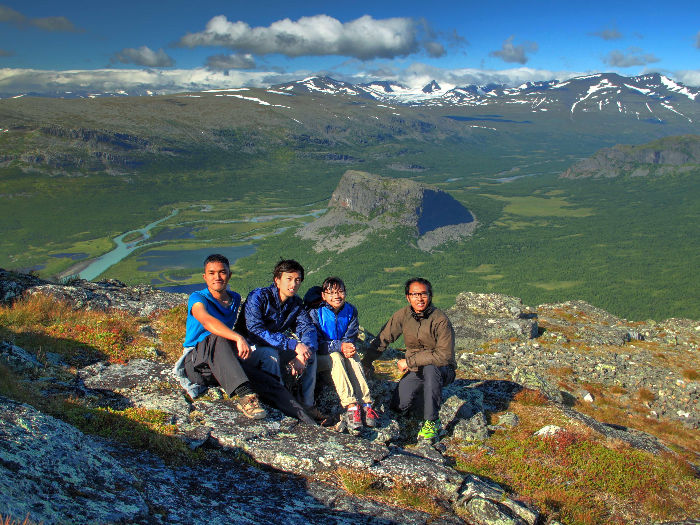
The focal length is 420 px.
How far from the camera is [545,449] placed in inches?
320

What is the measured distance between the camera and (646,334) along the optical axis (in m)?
24.7

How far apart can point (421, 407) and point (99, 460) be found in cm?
654

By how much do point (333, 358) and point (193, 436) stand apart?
3043mm

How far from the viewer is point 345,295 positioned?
29.3 ft

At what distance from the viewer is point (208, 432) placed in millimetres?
6926

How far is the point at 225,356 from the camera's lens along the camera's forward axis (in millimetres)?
8011

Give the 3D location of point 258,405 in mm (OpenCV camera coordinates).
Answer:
(-1641, 2596, 7652)

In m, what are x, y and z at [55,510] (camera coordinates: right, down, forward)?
(-2.49, 2.11, 3.64)

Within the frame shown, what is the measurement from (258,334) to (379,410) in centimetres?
320

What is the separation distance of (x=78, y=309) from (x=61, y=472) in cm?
1070

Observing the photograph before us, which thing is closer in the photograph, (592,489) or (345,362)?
(592,489)

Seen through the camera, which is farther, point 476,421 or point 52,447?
point 476,421

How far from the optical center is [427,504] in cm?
585

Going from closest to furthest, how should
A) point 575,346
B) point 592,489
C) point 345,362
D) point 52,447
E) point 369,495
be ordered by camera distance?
point 52,447 < point 369,495 < point 592,489 < point 345,362 < point 575,346

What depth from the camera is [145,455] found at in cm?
605

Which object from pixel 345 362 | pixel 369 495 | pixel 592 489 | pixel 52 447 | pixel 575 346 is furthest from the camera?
pixel 575 346

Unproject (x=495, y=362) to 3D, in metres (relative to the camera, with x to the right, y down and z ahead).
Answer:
(6.89, 4.78, 19.70)

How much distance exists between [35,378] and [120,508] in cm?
551

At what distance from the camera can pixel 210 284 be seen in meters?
8.65

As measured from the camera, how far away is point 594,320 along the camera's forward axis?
28735 mm

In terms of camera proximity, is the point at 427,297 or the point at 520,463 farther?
the point at 427,297

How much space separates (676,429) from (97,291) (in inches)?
849
